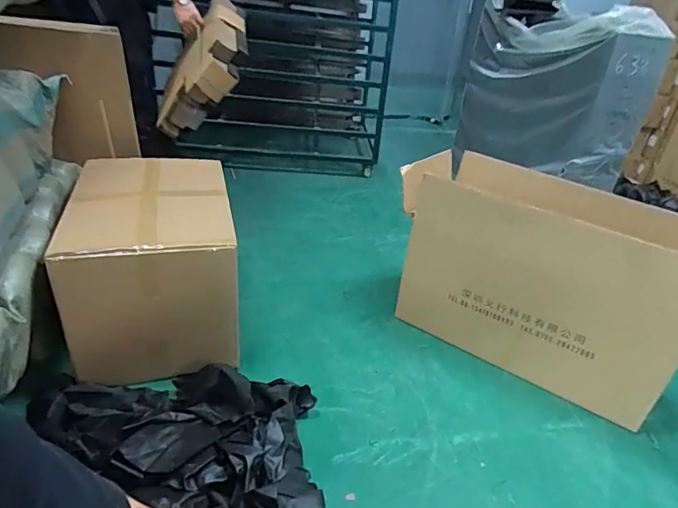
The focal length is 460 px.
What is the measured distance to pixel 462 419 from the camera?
1.218m

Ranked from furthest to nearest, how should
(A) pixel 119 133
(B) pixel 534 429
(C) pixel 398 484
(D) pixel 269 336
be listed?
1. (A) pixel 119 133
2. (D) pixel 269 336
3. (B) pixel 534 429
4. (C) pixel 398 484

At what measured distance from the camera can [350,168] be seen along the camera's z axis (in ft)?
8.215

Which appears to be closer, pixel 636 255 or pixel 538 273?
pixel 636 255

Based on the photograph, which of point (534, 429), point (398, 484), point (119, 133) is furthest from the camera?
point (119, 133)

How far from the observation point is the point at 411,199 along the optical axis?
1371 mm

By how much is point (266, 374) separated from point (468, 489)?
1.966 feet

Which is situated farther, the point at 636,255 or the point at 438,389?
the point at 438,389

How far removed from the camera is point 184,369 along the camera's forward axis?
1.284 meters

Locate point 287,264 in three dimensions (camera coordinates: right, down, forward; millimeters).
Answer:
(-195, 38, 1792)

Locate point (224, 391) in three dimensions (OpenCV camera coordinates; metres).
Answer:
(-0.267, 0.325, 1.113)

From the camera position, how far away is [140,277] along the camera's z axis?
1.101m

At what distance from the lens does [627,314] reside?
3.648ft

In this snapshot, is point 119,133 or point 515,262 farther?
point 119,133

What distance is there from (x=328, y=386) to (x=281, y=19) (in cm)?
177.5

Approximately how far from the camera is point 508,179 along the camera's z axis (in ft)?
4.448

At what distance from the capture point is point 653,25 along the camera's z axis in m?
1.502

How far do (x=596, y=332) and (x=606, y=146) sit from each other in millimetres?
892

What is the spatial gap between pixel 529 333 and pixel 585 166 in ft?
2.819

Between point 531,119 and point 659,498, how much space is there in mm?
1570

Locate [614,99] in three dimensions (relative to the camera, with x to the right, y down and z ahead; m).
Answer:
(0.977, -0.547, 1.561)

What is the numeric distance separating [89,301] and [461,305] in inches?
38.78

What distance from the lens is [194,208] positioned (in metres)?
1.338
